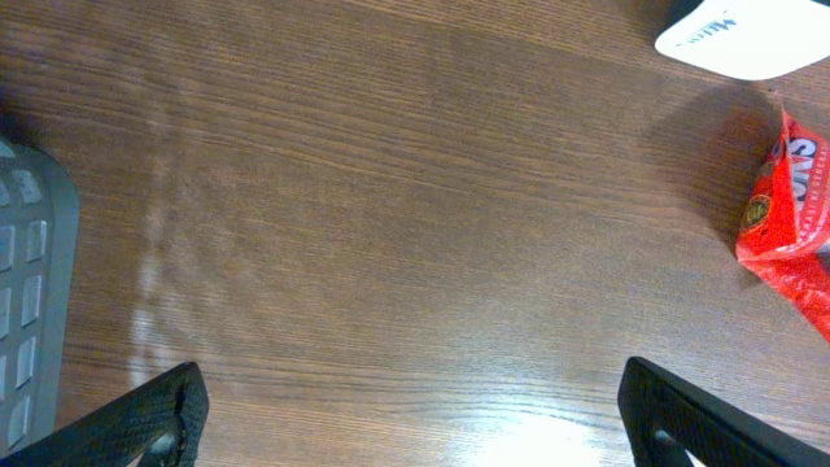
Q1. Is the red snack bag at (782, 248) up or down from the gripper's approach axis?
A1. Down.

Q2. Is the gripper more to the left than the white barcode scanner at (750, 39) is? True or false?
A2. True.

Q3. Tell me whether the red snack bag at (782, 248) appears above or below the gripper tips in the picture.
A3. Above.

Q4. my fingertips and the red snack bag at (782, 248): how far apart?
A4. 31.6cm.

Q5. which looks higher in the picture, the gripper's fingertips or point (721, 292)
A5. Point (721, 292).

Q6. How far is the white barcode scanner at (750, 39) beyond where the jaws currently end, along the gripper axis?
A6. 20.3cm.

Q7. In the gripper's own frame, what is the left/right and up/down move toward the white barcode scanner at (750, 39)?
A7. 19.8cm right and 6.7cm up.

